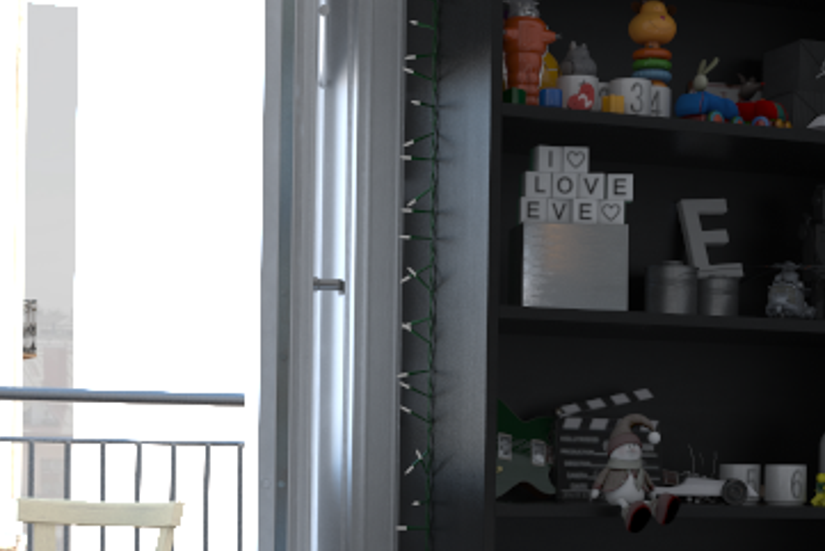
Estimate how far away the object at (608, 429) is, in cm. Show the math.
Edge pixels: (590, 397), (590, 497)
Real span ≈ 16.8 cm
Span in pixels = 497 - 397 = 100 px
Focal length ≈ 2030 px
Distance = focal length * real span / span in pixels = 2030 * 16.8 / 100 = 341.0 cm
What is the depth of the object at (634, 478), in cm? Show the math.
Edge pixels: (627, 415), (664, 523)
Real span ≈ 17.8 cm
Span in pixels = sqrt((664 - 627)^2 + (523 - 415)^2) = 114 px
Distance = focal length * real span / span in pixels = 2030 * 17.8 / 114 = 317.0 cm
